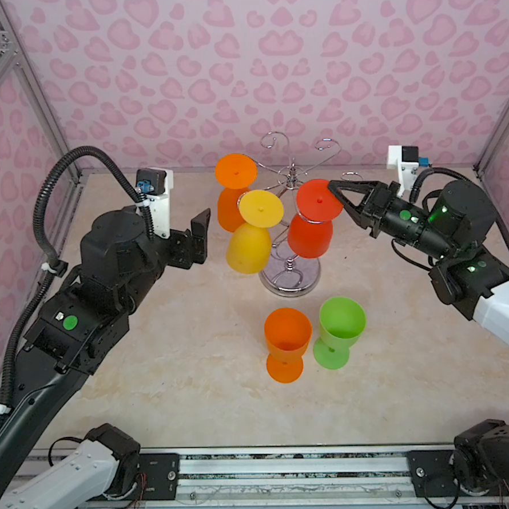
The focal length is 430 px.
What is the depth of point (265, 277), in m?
0.985
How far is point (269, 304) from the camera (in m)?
0.970
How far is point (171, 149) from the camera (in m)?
1.207
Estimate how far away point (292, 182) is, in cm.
76.7
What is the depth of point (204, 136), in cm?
117.7
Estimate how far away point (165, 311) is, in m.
0.960
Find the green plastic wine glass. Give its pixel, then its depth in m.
(342, 319), 0.824 m
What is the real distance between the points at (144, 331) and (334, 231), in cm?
46.8
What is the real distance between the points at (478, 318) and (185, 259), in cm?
39.4
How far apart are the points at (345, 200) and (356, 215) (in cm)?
3.3
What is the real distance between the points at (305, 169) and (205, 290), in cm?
39.5
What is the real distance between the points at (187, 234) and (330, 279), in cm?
52.6
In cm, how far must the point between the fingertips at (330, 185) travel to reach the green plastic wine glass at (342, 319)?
29.1
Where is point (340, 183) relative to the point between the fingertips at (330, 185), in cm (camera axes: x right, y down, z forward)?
1.5, -0.1, -0.9
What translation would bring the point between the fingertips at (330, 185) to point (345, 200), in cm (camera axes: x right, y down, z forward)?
1.9, 2.5, -2.4
